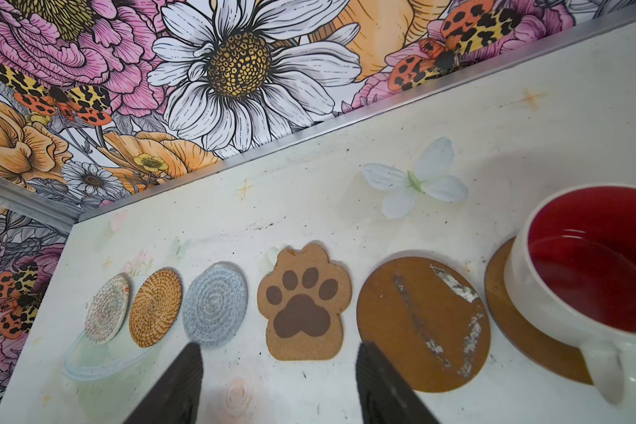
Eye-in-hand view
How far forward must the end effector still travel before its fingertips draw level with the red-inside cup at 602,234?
roughly 10.6 cm
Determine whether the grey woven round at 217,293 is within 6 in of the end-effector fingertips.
no
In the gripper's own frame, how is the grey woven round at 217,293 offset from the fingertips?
8.1 cm to the left, 19.1 cm down, 22.4 cm forward
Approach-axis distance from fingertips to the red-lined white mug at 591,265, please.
roughly 10.5 cm
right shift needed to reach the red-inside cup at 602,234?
yes
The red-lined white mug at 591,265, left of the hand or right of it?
right
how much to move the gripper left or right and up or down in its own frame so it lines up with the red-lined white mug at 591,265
24.6 cm to the right, 4.9 cm down
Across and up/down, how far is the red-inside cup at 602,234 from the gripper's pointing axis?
24.1 cm to the right, 2.3 cm down
